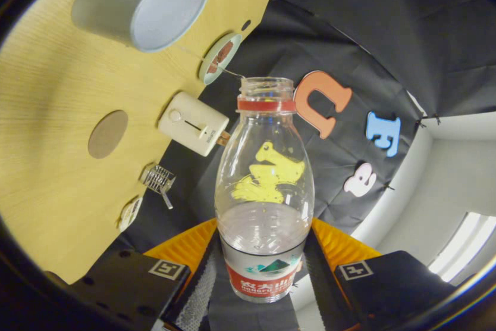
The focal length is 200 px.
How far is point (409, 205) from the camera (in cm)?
165.8
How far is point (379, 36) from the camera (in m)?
0.720
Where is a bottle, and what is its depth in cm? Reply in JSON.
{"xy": [264, 183], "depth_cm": 9.3}
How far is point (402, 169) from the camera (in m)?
1.444
